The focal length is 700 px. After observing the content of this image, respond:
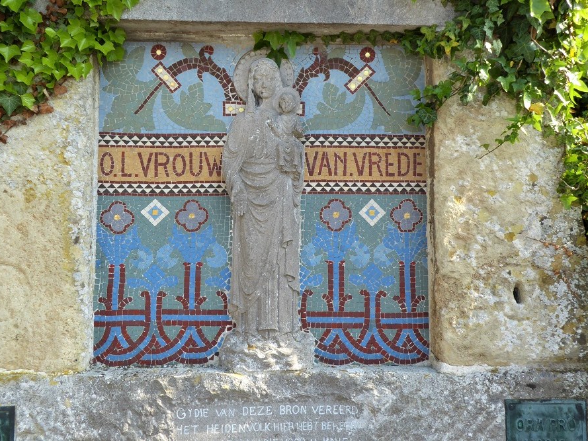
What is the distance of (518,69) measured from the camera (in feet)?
15.0

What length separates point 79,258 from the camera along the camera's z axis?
4.34 m

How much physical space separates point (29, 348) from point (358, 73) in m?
2.79

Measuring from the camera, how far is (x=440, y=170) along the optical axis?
4537 millimetres

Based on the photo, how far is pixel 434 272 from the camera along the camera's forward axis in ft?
14.9

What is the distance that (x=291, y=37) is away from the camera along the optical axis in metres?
4.67

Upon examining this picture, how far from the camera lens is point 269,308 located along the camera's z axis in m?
4.44

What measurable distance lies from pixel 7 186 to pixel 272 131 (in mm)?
1698

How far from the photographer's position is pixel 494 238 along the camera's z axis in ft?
14.7

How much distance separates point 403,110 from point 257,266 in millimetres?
1482

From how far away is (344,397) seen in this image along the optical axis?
14.2 feet

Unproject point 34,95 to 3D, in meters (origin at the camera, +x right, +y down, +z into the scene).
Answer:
(-1.63, -0.78, 4.38)

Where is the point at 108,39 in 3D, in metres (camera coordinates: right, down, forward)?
(-1.20, -1.17, 4.53)

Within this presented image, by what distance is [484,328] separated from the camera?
4424mm

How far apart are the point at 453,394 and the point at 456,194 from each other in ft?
4.12

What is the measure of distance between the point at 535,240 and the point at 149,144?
259cm

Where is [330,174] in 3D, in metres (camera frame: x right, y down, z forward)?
(0.25, -0.31, 4.74)

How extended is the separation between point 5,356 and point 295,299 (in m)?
1.81
